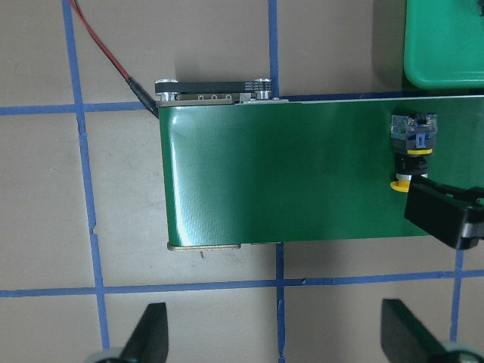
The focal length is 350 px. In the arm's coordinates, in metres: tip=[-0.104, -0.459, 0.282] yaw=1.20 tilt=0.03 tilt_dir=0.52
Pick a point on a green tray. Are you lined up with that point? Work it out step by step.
Green tray: at (444, 34)
Going straight down, the gripper lands at: (253, 210)
Error right in the image: about 0.232 m
Error up in the image: about 0.193 m
Image right, in the arm's axes = (cos(yaw), sin(yaw)) = (cos(1.20), sin(1.20)) = (0.362, 0.932)
Image up, in the arm's axes = (-sin(yaw), cos(yaw)) = (-0.932, 0.362)
Move = error right * image right + error up * image up = 0.232 * (0.362, 0.932) + 0.193 * (-0.932, 0.362) = (-0.096, 0.286) m
New position = tip + move = (-0.104, -0.459) + (-0.096, 0.286) = (-0.200, -0.173) m
Distance to move = sqrt((-0.096)^2 + 0.286^2) = 0.302 m
Lined up (within 0.02 m)? 0.302 >= 0.02, so no
